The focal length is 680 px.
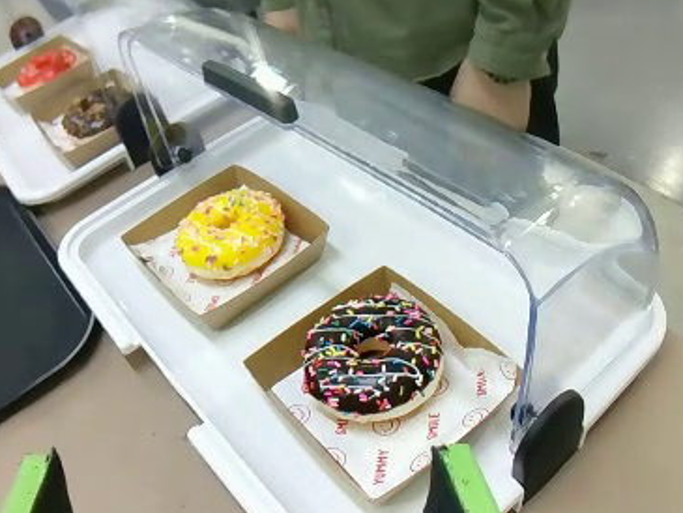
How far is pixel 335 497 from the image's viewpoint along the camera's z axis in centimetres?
40.9

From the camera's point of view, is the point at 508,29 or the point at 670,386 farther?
the point at 508,29

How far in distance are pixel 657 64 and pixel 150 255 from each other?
7.275 feet

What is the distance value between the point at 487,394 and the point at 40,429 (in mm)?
337

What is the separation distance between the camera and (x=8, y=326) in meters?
0.569

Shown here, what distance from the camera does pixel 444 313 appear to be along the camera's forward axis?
46.6 cm

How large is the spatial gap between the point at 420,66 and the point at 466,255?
28.7 centimetres

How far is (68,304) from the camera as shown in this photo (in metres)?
0.579

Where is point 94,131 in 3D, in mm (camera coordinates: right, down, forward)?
(-287, -146, 744)

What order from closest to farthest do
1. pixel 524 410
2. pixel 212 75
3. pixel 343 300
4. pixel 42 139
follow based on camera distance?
pixel 524 410, pixel 212 75, pixel 343 300, pixel 42 139

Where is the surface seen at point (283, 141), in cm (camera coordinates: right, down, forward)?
(-6.0, -12.0, 69.6)

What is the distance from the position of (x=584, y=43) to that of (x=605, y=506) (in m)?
2.354

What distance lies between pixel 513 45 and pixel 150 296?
0.407 metres

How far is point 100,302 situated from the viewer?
21.19 inches

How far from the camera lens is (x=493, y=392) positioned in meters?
0.428

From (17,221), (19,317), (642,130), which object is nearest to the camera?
(19,317)

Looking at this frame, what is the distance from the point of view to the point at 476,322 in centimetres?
49.2

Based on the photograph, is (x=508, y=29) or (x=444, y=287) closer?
(x=444, y=287)

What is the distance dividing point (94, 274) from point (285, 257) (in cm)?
18.4

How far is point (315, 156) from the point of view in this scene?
0.670 metres

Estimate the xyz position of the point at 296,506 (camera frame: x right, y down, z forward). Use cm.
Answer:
(-2.7, 15.8, 40.8)

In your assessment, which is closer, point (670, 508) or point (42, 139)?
point (670, 508)

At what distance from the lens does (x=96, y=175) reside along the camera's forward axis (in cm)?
69.9
